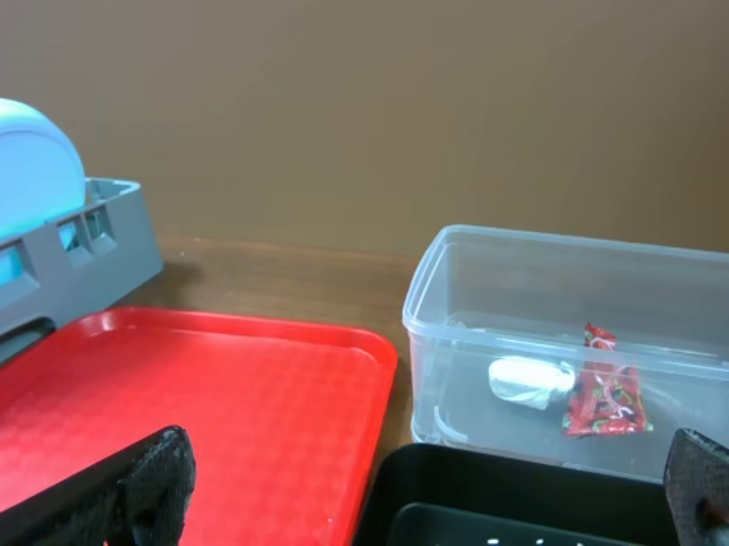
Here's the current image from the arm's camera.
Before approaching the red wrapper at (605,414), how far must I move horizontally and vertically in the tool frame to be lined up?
Shift 105 mm to the right and 131 mm down.
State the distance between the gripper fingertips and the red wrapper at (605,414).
That's about 234 mm.
